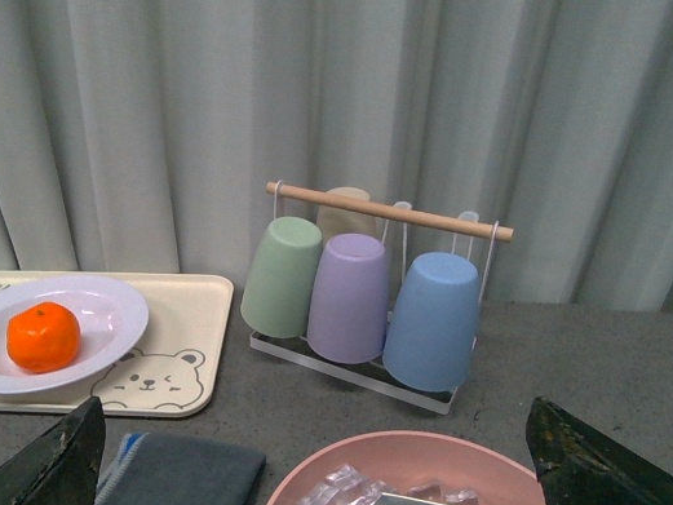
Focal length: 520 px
The distance from the fingertips to the grey cloth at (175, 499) is 33.5 centimetres.
